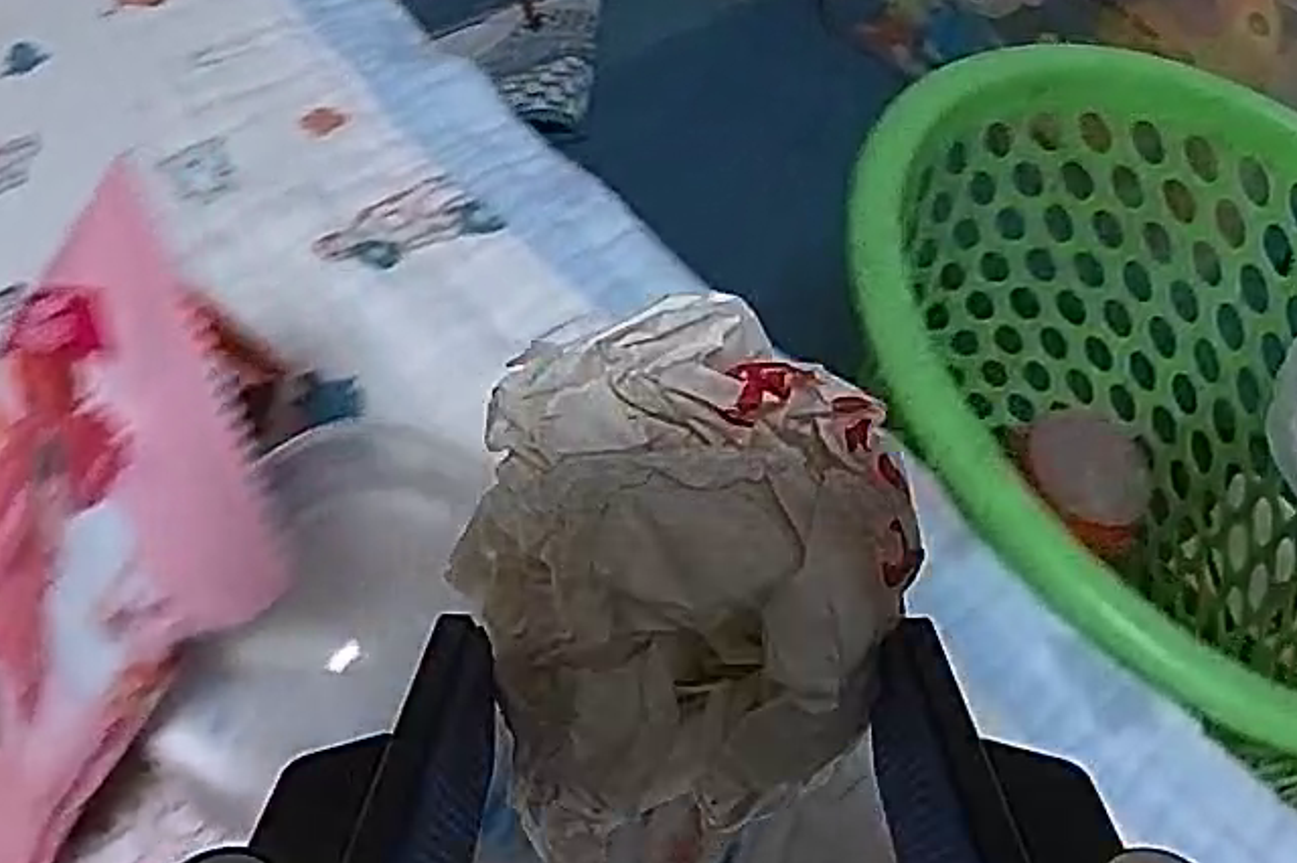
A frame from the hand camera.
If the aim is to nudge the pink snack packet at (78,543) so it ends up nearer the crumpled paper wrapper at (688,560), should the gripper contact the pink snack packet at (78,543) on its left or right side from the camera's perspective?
Left.
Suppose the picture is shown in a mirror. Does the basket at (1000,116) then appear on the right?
No.
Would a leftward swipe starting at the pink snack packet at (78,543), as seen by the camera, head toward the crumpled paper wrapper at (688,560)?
No.
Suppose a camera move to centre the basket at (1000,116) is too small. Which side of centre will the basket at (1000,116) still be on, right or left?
Right.
